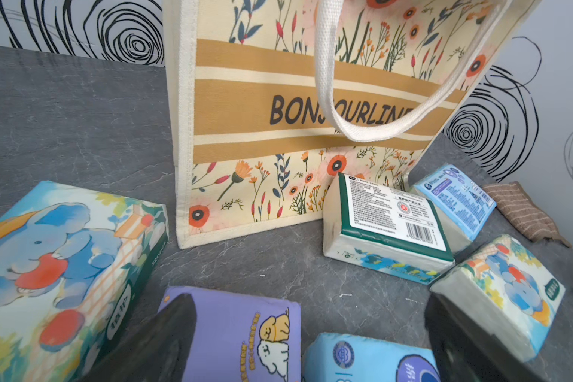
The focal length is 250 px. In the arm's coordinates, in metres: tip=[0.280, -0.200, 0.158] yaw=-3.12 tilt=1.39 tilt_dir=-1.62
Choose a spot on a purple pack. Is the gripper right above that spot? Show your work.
Purple pack: pixel (247, 332)
Where the gripper would land: (255, 377)
Error right in the picture ≈ -0.009 m
Error up in the picture ≈ 0.021 m
Picture right, in the arm's axes = (cos(yaw), sin(yaw)) = (cos(-3.12), sin(-3.12)) = (-1.000, -0.022)
Picture up, in the arm's axes = (-sin(yaw), cos(yaw)) = (0.022, -1.000)
Move = error right * picture right + error up * picture up = -0.009 * (-1.000, -0.022) + 0.021 * (0.022, -1.000) = (0.009, -0.021) m
New position = tip + move = (0.280, -0.200) + (0.009, -0.021) = (0.289, -0.221) m
Distance to move = sqrt(0.009^2 + (-0.021)^2) = 0.023 m
Lined up (within 0.02 m)? 0.023 >= 0.02, so no
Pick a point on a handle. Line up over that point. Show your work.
Handle: pixel (347, 128)
Where the gripper would land: (255, 377)
Error right in the picture ≈ 0.044 m
Error up in the picture ≈ 0.168 m
Picture right, in the arm's axes = (cos(yaw), sin(yaw)) = (cos(-3.12), sin(-3.12)) = (-1.000, -0.022)
Picture up, in the arm's axes = (-sin(yaw), cos(yaw)) = (0.022, -1.000)
Move = error right * picture right + error up * picture up = 0.044 * (-1.000, -0.022) + 0.168 * (0.022, -1.000) = (-0.040, -0.169) m
New position = tip + move = (0.280, -0.200) + (-0.040, -0.169) = (0.240, -0.369) m
Distance to move = sqrt((-0.040)^2 + (-0.169)^2) = 0.174 m
Lined up before the move (within 0.02 m)? 0.174 >= 0.02, so no
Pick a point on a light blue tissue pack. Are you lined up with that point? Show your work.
Light blue tissue pack: pixel (342, 357)
Where the gripper would land: (255, 377)
Error right in the picture ≈ 0.059 m
Error up in the picture ≈ 0.016 m
Picture right, in the arm's axes = (cos(yaw), sin(yaw)) = (cos(-3.12), sin(-3.12)) = (-1.000, -0.022)
Picture up, in the arm's axes = (-sin(yaw), cos(yaw)) = (0.022, -1.000)
Move = error right * picture right + error up * picture up = 0.059 * (-1.000, -0.022) + 0.016 * (0.022, -1.000) = (-0.059, -0.017) m
New position = tip + move = (0.280, -0.200) + (-0.059, -0.017) = (0.221, -0.217) m
Distance to move = sqrt((-0.059)^2 + (-0.017)^2) = 0.061 m
Lined up (within 0.02 m)? 0.061 >= 0.02, so no
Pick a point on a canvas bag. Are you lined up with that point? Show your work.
Canvas bag: pixel (410, 17)
Where the gripper would land: (255, 377)
Error right in the picture ≈ 0.078 m
Error up in the picture ≈ 0.243 m
Picture right, in the arm's axes = (cos(yaw), sin(yaw)) = (cos(-3.12), sin(-3.12)) = (-1.000, -0.022)
Picture up, in the arm's axes = (-sin(yaw), cos(yaw)) = (0.022, -1.000)
Move = error right * picture right + error up * picture up = 0.078 * (-1.000, -0.022) + 0.243 * (0.022, -1.000) = (-0.073, -0.245) m
New position = tip + move = (0.280, -0.200) + (-0.073, -0.245) = (0.207, -0.445) m
Distance to move = sqrt((-0.073)^2 + (-0.245)^2) = 0.256 m
Lined up (within 0.02 m)? 0.256 >= 0.02, so no
